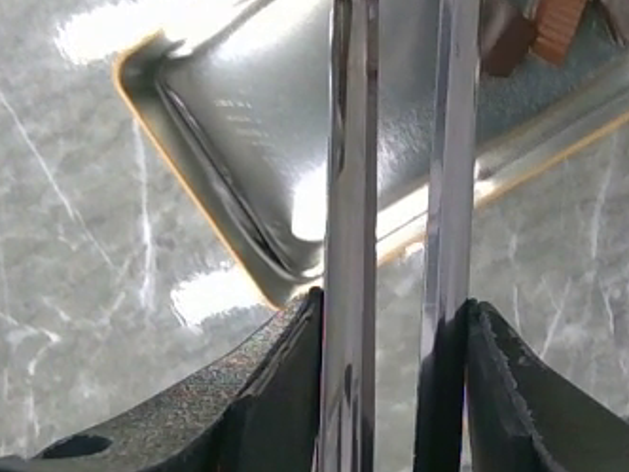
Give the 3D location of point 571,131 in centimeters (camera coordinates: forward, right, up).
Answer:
(30.2, 10.9, 4.4)

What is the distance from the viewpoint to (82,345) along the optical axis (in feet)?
1.176

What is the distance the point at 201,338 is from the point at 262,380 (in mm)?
255

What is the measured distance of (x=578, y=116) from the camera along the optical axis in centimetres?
30.0

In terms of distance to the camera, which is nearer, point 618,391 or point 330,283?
point 330,283

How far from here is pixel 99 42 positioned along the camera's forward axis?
0.322 metres

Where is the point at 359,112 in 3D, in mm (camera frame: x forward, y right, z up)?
(155, 10, 26)

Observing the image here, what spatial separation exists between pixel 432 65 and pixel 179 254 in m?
0.139

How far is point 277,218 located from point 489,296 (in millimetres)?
101

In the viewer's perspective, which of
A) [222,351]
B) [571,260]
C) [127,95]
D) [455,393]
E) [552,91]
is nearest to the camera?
[455,393]

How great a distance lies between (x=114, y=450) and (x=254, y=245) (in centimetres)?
25.0

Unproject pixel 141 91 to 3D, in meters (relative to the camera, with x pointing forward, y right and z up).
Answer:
(0.293, -0.065, 0.055)

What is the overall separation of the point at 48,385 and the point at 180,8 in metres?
0.184

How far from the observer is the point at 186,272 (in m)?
0.343

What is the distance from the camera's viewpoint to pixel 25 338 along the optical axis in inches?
14.20

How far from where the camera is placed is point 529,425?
0.081 m

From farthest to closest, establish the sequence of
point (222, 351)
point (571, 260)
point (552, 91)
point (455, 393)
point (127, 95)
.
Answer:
point (222, 351) > point (571, 260) > point (552, 91) > point (127, 95) > point (455, 393)

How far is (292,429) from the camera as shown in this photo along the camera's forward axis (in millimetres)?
116

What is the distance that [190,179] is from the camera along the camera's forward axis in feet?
0.954

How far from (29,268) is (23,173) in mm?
43

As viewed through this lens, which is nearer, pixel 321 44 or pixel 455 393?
pixel 455 393

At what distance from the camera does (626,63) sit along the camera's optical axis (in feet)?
0.958

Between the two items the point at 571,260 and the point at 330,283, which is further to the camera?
the point at 571,260
